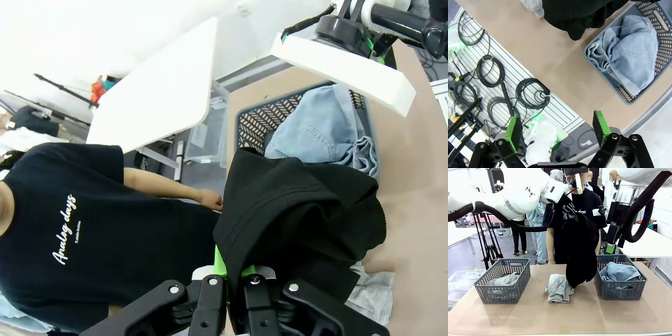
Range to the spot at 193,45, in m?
1.11 m
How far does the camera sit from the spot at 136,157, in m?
2.37 m
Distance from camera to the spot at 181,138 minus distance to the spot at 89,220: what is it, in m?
1.82 m
